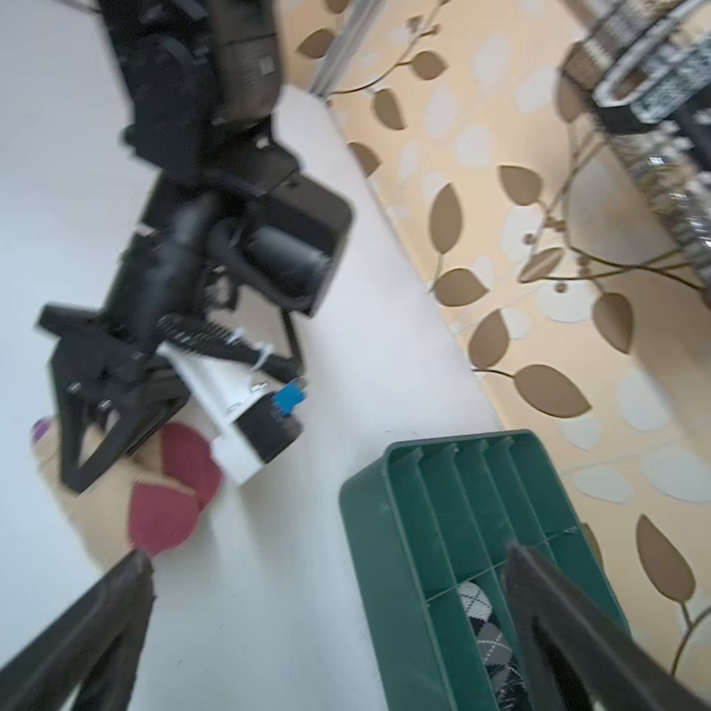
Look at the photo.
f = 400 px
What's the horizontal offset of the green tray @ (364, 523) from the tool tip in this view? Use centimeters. 3 cm right.
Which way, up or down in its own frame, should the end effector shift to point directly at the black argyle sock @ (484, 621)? Down.
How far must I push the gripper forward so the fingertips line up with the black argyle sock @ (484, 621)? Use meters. 0.15 m.
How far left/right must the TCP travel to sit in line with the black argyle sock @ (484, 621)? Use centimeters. 14 cm right.
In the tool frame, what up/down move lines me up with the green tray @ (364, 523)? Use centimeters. 21 cm down.
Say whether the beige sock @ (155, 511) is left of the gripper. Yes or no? Yes.
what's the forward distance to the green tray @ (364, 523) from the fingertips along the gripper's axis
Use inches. 8 in.
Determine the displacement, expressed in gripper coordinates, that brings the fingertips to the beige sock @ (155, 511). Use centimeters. 11 cm left, 11 cm down, 12 cm forward.
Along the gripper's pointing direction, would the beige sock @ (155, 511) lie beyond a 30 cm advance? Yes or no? No.
